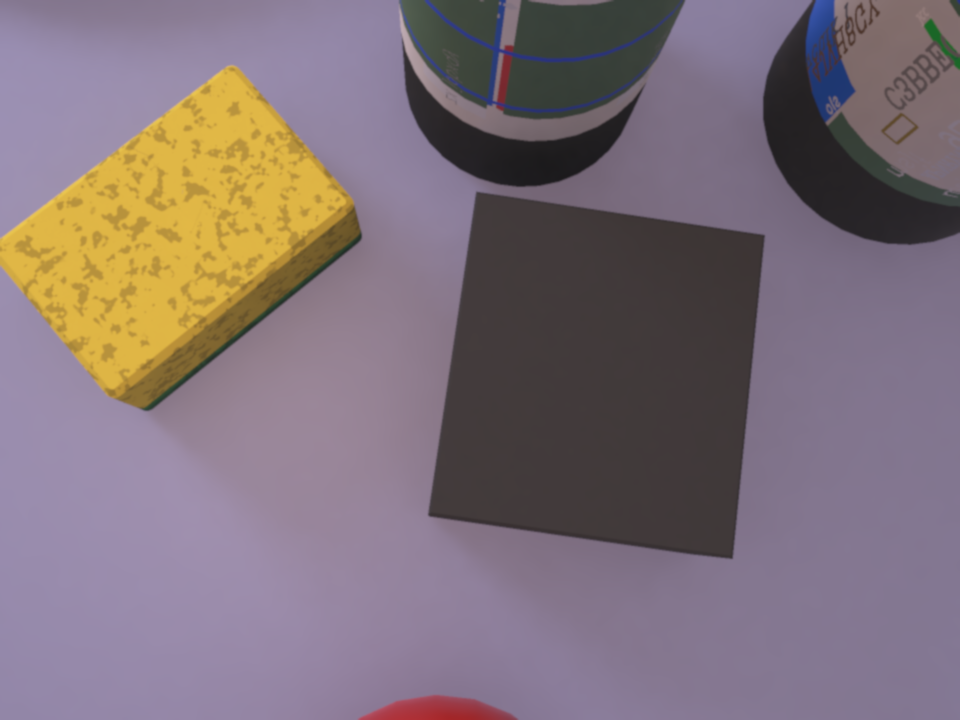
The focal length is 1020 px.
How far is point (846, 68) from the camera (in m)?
0.272
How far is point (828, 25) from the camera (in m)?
0.279
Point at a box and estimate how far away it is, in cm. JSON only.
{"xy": [600, 377], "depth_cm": 27.4}
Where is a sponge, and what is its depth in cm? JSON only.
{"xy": [181, 241], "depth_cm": 28.4}
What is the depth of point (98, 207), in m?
0.285
